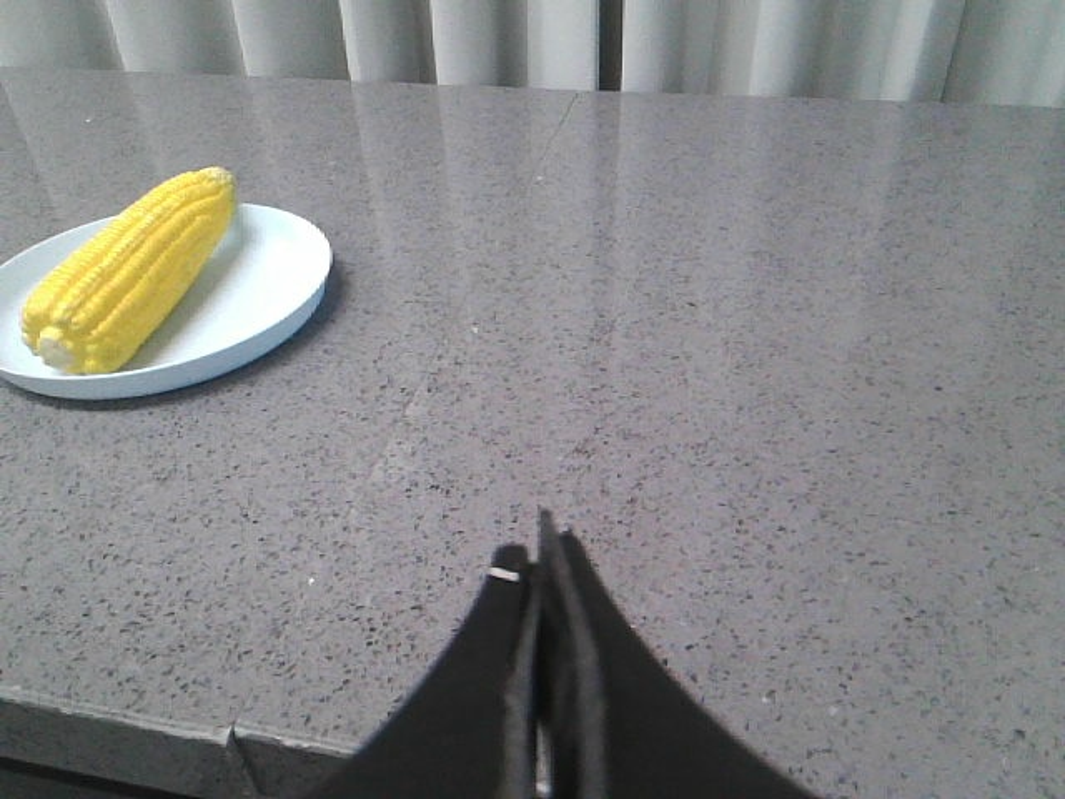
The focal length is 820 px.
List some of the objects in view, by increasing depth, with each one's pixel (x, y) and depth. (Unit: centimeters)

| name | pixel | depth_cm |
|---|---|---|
| yellow corn cob | [95, 308] | 37.8 |
| white plate | [267, 275] | 47.3 |

